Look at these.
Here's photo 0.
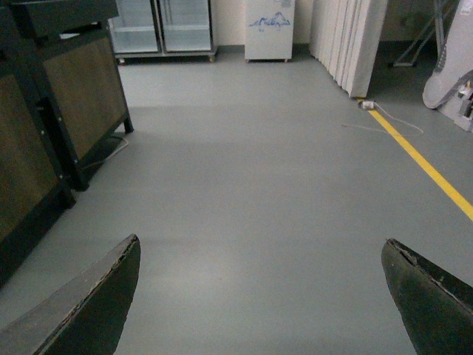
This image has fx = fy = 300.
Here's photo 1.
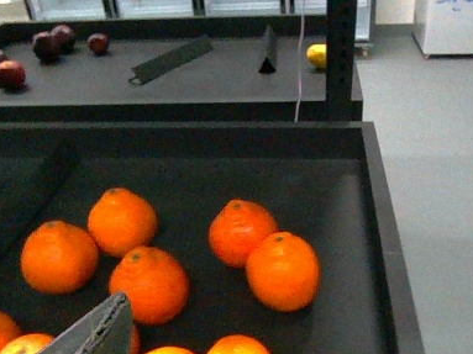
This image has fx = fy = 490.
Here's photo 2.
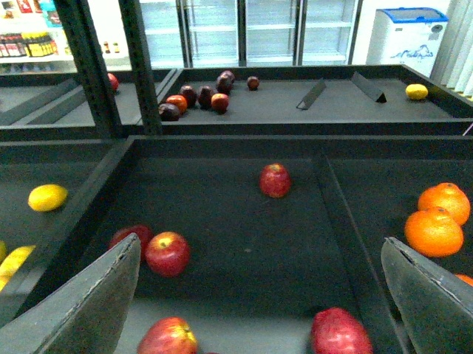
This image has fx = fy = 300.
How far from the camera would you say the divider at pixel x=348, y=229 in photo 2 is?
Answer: 59.4 cm.
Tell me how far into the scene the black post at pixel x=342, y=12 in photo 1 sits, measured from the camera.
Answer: 89.1 cm.
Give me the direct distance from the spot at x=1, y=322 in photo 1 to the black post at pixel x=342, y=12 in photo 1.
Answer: 72.2 cm.
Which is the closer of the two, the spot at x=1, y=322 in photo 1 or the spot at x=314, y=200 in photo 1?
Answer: The spot at x=1, y=322 in photo 1.
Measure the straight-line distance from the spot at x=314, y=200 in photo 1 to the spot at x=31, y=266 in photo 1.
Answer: 44.4 cm.
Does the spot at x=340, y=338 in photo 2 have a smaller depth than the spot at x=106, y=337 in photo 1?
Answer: No.
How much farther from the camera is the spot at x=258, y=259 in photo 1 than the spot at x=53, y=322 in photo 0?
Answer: 54.0 cm.
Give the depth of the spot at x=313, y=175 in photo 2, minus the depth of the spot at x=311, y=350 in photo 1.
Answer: 28.3 cm.
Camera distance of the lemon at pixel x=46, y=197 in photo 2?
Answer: 74.0 cm.
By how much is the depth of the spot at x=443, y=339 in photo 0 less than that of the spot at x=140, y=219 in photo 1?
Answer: 65.8 cm.
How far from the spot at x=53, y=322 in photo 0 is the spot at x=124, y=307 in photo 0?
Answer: 2.7 cm.
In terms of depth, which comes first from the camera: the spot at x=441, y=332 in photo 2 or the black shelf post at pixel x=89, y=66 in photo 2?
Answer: The spot at x=441, y=332 in photo 2.
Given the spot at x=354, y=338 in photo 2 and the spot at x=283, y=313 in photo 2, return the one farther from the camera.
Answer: The spot at x=283, y=313 in photo 2.
